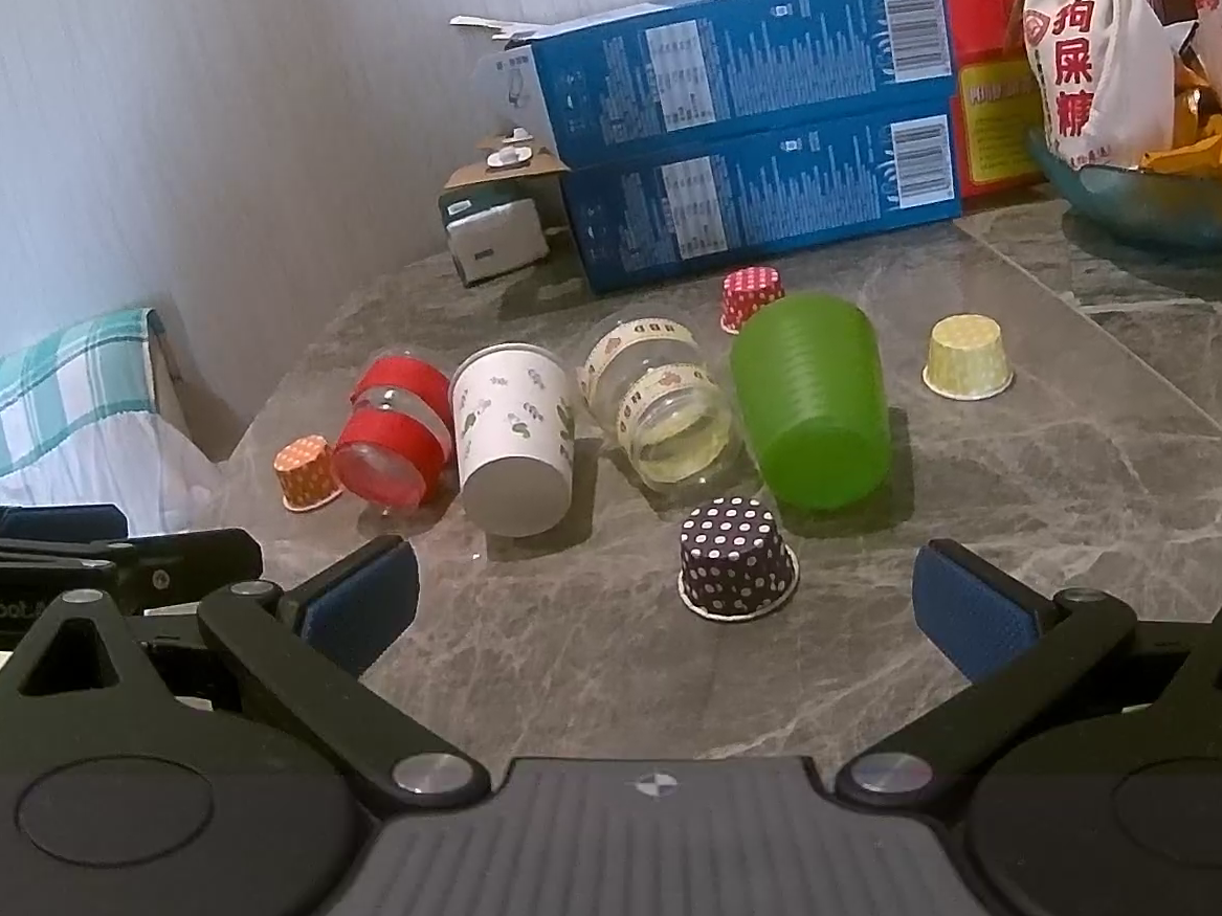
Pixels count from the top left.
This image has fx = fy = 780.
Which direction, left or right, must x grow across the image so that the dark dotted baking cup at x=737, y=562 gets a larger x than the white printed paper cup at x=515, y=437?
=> right
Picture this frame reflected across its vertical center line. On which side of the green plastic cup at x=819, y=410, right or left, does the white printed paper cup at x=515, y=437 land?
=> right
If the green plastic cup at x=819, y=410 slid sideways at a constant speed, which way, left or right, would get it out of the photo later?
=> left
